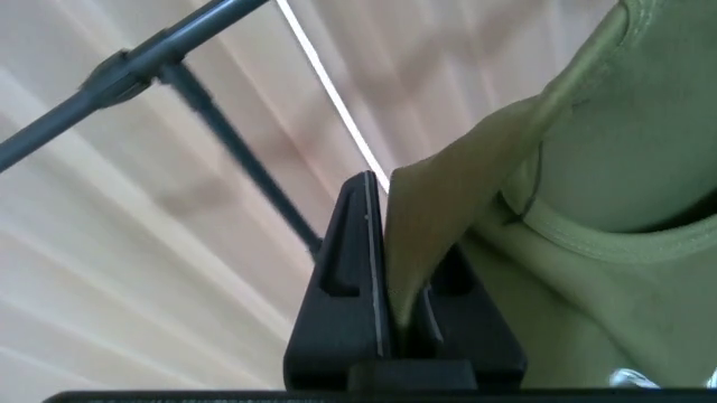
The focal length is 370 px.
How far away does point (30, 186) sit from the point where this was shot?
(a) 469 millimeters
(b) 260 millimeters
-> a
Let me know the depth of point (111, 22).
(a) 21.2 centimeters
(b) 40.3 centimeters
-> b
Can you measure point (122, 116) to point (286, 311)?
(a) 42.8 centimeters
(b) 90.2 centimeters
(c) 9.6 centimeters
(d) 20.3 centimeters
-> a
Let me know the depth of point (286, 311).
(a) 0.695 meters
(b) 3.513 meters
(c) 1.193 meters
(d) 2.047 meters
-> a
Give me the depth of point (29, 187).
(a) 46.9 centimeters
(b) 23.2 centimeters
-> a
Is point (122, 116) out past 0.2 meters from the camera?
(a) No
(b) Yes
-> b
